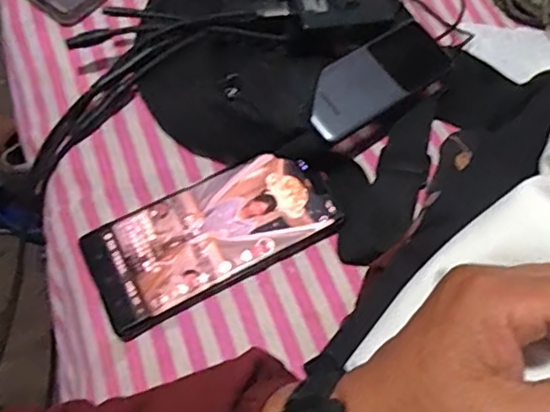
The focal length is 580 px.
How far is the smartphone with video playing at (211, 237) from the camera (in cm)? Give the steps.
Endpoints: (98, 294), (327, 174)
True size ≈ 17.3 cm
Apparent size = √((327 - 98)² + (294 - 174)²) = 259 px
Depth = focal length · true size / apparent size = 580 · 17.3 / 259 = 38.7 cm
